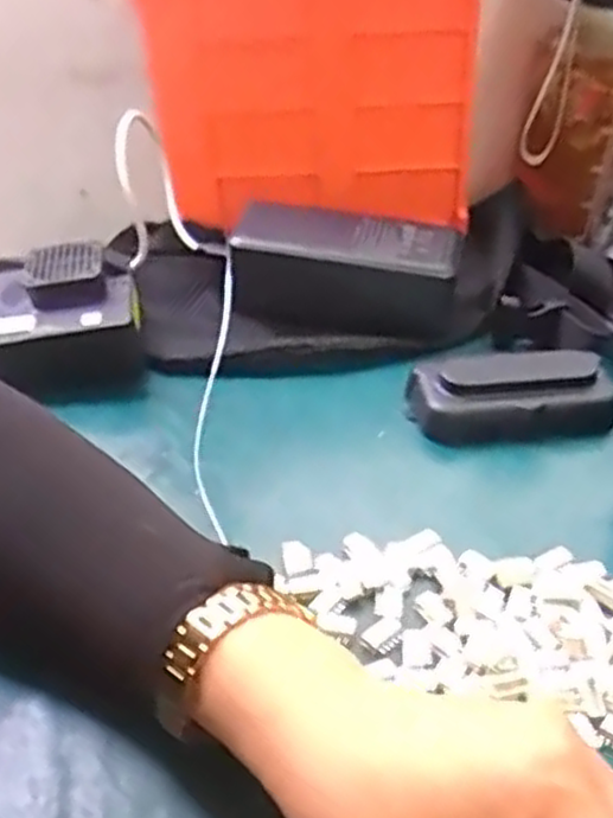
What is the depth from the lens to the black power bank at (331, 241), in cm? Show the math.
Opposite edges: (238, 223), (459, 257)
Actual size across the line of sight: about 12.9 cm
Size in the image = sqrt((459 - 238)^2 + (257 - 223)^2) = 224 px
Focal length: about 860 px
Distance = focal length * actual size / size in the image = 860 * 12.9 / 224 = 49.5 cm
